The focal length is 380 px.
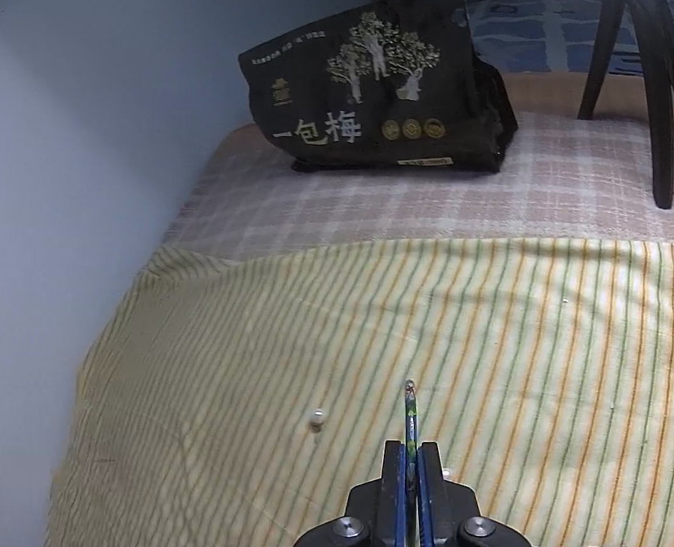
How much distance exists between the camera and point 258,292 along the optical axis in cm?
30.5

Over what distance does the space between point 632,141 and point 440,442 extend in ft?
0.930

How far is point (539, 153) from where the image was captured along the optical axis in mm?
269

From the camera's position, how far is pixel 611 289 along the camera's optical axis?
16.9 cm

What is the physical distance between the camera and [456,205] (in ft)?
0.877

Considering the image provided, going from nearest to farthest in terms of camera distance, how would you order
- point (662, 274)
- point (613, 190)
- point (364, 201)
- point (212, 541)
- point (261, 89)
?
point (662, 274), point (212, 541), point (613, 190), point (364, 201), point (261, 89)

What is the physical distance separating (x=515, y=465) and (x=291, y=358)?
0.157 m

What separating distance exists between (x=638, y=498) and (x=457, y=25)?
0.952 feet

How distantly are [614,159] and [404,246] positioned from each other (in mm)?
182

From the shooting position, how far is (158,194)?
492 millimetres

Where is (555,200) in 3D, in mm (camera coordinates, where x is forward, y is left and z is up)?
(229, -145, 57)

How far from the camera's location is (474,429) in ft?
0.541

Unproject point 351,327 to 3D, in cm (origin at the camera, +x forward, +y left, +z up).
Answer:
(23.9, -0.9, -3.4)

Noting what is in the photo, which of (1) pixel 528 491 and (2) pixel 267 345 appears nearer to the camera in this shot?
(1) pixel 528 491

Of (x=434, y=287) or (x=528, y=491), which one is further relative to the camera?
(x=434, y=287)

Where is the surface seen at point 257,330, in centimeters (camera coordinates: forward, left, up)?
(28.2, 6.0, -4.1)

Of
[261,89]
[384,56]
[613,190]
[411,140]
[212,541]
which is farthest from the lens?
[261,89]

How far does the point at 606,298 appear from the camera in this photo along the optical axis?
168 millimetres

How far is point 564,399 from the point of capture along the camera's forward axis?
0.151 m

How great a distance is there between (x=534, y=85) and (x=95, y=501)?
0.617 meters

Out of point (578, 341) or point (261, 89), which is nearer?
point (578, 341)

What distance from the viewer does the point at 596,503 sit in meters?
0.114

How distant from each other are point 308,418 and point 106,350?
12.24 inches
